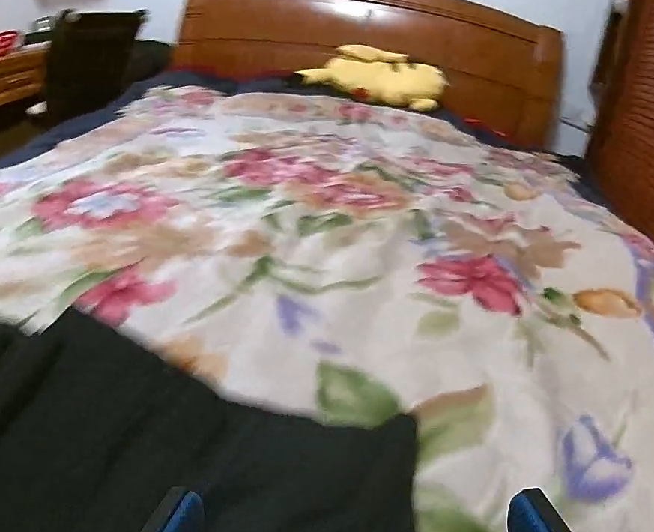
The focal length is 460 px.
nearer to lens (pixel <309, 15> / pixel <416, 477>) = Pixel <416, 477>
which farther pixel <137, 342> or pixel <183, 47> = Pixel <183, 47>
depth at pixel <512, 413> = 359 mm
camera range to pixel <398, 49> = 1629 mm
